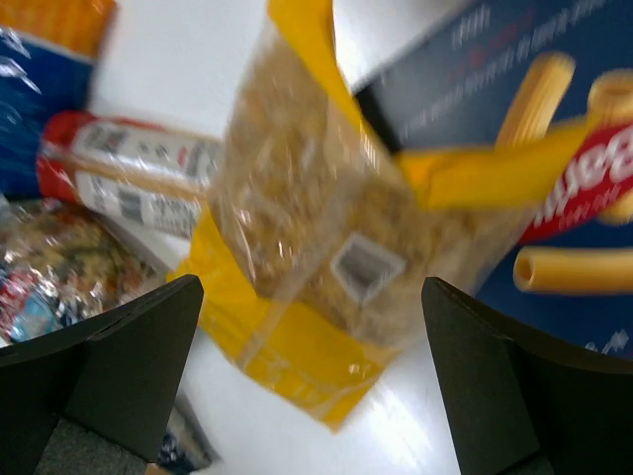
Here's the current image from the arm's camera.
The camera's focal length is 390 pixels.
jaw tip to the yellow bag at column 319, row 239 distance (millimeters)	35
